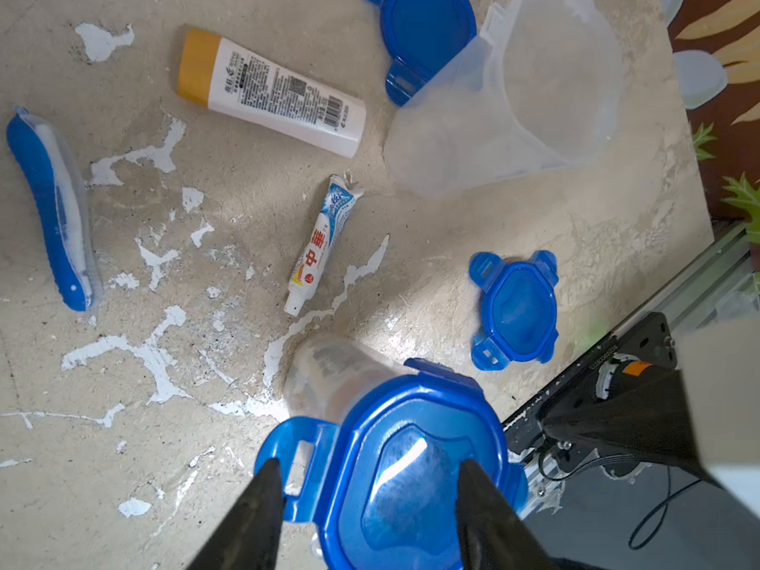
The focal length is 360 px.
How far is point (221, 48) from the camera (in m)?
0.22
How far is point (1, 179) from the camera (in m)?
0.20
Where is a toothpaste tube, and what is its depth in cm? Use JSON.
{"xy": [339, 201], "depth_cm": 26.3}
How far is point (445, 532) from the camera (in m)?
0.15
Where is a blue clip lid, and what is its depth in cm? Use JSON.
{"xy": [429, 26], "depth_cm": 29.3}
